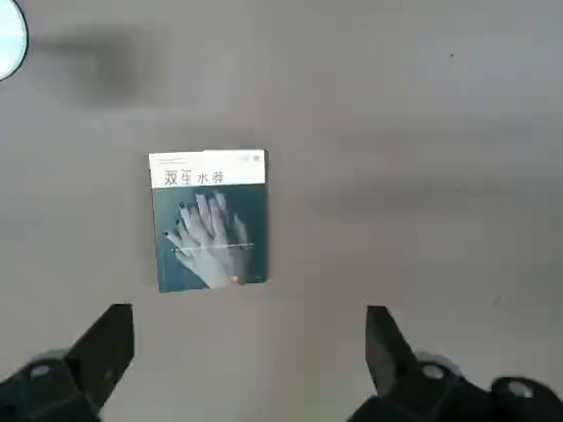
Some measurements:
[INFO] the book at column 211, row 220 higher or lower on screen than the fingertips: Higher.
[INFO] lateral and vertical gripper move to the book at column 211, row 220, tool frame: Left: 9.0 centimetres, then down: 6.0 centimetres.
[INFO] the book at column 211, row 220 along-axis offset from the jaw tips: 42.6 centimetres.
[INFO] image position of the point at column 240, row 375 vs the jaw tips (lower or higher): Lower.
